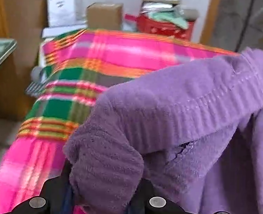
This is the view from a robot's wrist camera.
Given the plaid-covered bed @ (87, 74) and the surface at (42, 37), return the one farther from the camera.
The surface at (42, 37).
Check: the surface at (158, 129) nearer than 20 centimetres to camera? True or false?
True.
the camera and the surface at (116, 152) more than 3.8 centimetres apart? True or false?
True.
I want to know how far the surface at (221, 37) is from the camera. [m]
About 1.559 metres.
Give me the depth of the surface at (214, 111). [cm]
About 12.8 centimetres.
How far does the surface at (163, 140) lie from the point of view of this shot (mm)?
About 123 millimetres.
